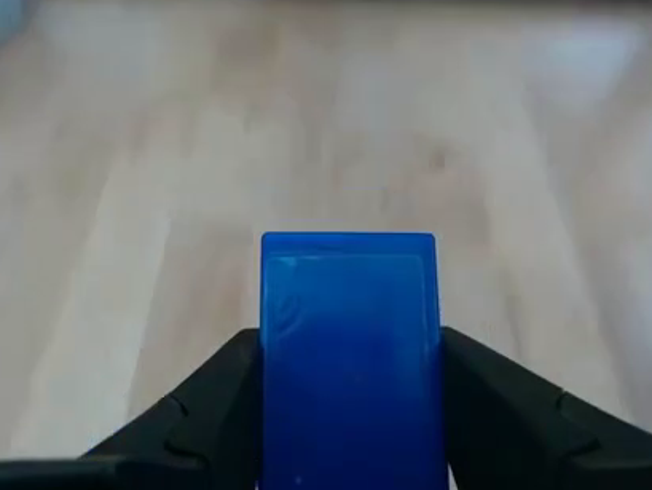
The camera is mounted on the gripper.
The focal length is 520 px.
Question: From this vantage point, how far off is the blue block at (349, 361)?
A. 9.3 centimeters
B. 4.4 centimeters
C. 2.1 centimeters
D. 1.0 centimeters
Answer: A

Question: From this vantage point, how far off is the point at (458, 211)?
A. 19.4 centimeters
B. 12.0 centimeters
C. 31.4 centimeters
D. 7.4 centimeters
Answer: C

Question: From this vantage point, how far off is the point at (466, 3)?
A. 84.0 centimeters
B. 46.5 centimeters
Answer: B

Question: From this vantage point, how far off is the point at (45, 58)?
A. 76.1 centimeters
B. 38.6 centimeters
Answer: B

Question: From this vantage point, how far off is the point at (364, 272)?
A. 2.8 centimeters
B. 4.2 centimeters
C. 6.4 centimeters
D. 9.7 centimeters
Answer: D

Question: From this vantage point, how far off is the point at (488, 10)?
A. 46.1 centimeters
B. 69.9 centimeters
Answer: A

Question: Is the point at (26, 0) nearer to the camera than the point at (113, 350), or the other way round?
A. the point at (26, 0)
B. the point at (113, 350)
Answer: B

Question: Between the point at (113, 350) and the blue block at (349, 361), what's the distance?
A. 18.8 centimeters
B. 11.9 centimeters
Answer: A

